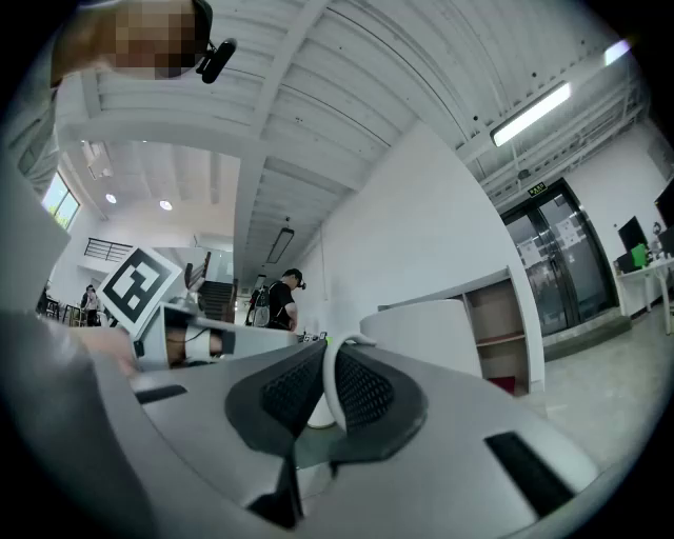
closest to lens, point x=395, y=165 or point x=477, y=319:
point x=477, y=319
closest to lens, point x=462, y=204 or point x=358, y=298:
point x=462, y=204
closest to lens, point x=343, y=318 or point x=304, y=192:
point x=343, y=318
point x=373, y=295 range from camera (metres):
1.43
